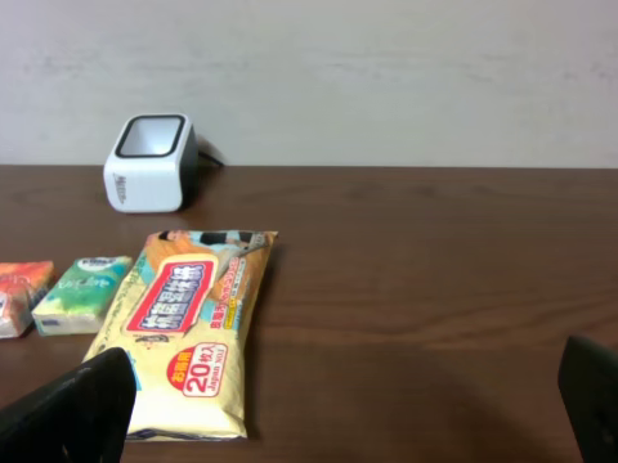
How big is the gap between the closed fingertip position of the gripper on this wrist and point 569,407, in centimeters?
5.2

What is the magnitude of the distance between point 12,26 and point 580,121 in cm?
76.1

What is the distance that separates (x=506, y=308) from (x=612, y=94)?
0.385 m

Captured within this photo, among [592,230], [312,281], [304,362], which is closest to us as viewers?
[304,362]

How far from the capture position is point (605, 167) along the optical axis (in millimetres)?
569

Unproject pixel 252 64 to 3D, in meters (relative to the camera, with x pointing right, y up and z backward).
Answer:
(-0.072, 0.219, -0.553)

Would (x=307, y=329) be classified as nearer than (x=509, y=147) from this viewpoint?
Yes

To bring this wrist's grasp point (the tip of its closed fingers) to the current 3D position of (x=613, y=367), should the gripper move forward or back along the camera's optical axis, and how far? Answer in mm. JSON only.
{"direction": "back", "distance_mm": 20}

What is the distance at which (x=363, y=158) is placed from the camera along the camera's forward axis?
603 millimetres

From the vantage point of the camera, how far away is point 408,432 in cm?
25.3

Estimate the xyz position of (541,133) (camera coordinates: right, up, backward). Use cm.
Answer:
(32.3, 13.7, -55.5)

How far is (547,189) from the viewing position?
1.698 ft

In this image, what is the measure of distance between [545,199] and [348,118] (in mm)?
277

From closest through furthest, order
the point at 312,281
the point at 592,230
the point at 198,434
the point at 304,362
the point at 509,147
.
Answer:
the point at 198,434
the point at 304,362
the point at 312,281
the point at 592,230
the point at 509,147

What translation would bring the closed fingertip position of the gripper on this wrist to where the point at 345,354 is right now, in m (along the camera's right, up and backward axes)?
(0.021, -0.057, -0.215)

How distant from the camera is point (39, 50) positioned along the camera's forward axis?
0.574m

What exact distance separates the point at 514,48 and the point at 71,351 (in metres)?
0.573

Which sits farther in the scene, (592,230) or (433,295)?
(592,230)

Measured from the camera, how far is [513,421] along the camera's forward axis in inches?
9.95

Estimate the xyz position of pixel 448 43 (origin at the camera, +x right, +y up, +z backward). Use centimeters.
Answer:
(17.7, 23.8, -51.2)

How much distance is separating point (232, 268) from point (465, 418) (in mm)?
201

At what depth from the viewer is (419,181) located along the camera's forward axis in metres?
0.552

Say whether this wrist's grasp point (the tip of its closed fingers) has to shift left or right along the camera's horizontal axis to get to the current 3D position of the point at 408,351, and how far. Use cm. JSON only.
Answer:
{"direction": "right", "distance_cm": 6.8}

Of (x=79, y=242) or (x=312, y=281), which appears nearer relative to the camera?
(x=312, y=281)

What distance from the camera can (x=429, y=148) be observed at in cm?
58.4

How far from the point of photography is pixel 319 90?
56.0 centimetres

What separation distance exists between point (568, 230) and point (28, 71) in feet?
2.342
